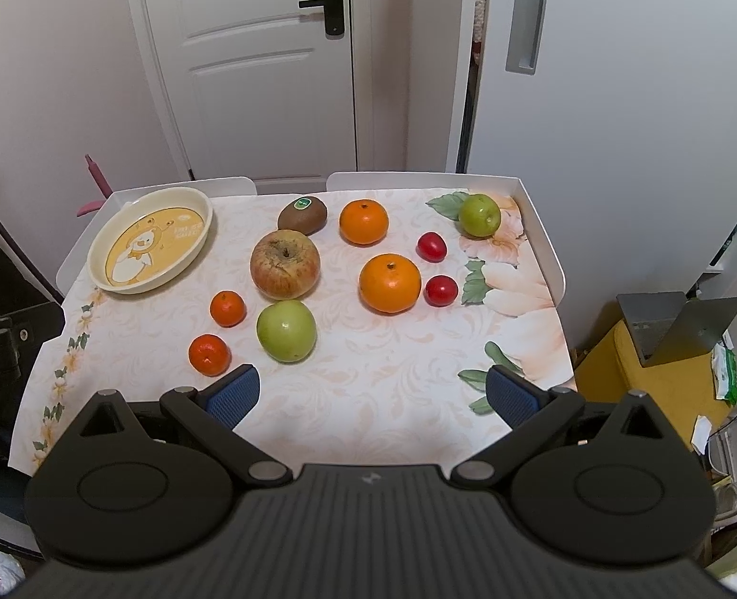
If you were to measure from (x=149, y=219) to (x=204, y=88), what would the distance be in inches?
37.50

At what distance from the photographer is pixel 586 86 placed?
37.9 centimetres

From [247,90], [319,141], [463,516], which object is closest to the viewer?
[463,516]

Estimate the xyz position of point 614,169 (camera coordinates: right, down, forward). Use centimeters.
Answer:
(43.9, -22.8, 48.8)

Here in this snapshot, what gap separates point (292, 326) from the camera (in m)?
0.299

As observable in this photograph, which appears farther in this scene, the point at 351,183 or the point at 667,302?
the point at 667,302

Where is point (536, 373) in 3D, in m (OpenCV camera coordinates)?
(0.161, 0.072, 0.307)

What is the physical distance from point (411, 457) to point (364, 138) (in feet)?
4.105

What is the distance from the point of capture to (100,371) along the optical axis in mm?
309

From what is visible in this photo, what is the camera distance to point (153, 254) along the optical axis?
41.0cm

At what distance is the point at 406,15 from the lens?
867 millimetres

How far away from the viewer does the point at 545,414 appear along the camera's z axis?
75 mm

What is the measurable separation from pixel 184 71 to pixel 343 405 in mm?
1350

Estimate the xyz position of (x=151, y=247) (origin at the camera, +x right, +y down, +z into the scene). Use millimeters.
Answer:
(-300, -70, 419)

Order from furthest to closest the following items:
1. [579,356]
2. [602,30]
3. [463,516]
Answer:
[579,356], [602,30], [463,516]

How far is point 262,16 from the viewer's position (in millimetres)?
860

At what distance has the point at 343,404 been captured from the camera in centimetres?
29.9

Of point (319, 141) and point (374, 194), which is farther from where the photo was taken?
point (319, 141)

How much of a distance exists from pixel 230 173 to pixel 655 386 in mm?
1670

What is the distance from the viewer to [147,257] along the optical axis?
0.407 meters

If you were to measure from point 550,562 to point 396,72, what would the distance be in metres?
1.307

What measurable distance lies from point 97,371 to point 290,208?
0.307 meters
